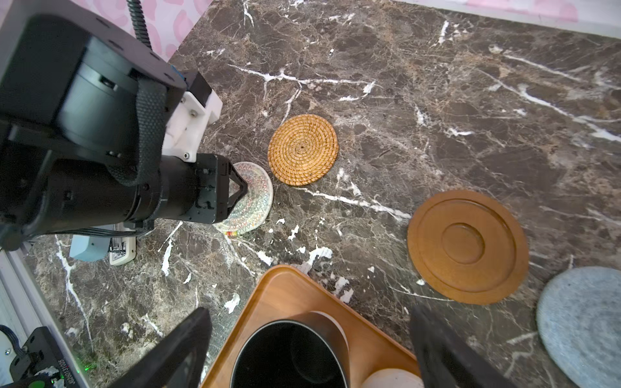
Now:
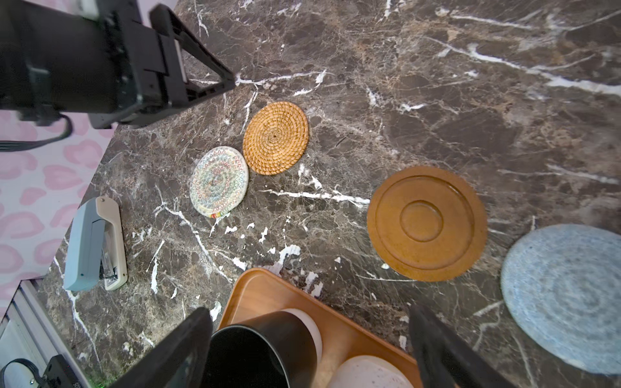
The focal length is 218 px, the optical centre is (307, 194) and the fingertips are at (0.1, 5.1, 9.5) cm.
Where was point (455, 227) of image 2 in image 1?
[496, 254]
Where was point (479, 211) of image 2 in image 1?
[522, 243]
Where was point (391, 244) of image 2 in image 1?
[430, 262]
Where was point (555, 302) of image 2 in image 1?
[590, 340]
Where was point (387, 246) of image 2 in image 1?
[427, 263]
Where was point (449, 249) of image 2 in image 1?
[488, 275]
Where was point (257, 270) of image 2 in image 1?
[285, 267]
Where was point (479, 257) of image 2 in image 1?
[517, 286]
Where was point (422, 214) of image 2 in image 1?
[464, 237]
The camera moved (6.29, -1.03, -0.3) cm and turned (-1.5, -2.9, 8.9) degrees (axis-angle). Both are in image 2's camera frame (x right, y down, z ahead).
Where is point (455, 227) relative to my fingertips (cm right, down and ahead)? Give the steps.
In image 1: (496, 254)
Lens distortion: small
Without the rotation = (496, 254) rotated by (1.5, 2.9, -8.9) degrees = (522, 219)
Parallax in x = 522 - 455 = 67 px
Pixels from centre = 522 - 307 = 215 px
Depth = (focal length * move right - pixels from centre * move ahead) / parallax = (218 * 6.29 - 215 * (-0.3)) / 67 = (1371.22 - (-64.5)) / 67 = 1435.72 / 67 = 21.4 cm
Right of the camera ~ 14.6 cm
Down from the camera ~ 3.0 cm
From the fingertips = (right, down, depth) - fingertips = (14.6, 3.0, 21.4) - (0.1, 5.1, 9.5) = (14.5, -2.1, 11.9) cm
Between the fingers? no
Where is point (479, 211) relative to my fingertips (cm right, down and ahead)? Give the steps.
In image 1: (522, 243)
Lens distortion: small
Without the rotation = (522, 243) rotated by (1.5, 2.9, -8.9) degrees = (549, 203)
Parallax in x = 549 - 479 = 70 px
Pixels from centre = 549 - 307 = 242 px
Depth = (focal length * move right - pixels from centre * move ahead) / parallax = (218 * 6.29 - 242 * (-0.3)) / 70 = (1371.22 - (-72.6)) / 70 = 1443.82 / 70 = 20.6 cm
Right of the camera = (x - centre x) * depth / focal length = (479 - 307) * 20.6 / 218 = 16.3 cm
Down from the camera = (y - centre y) * depth / focal length = (211 - 194) * 20.6 / 218 = 1.6 cm
From the fingertips = (right, down, depth) - fingertips = (16.3, 1.6, 20.6) - (0.1, 5.1, 9.5) = (16.2, -3.5, 11.1) cm
Between the fingers? no
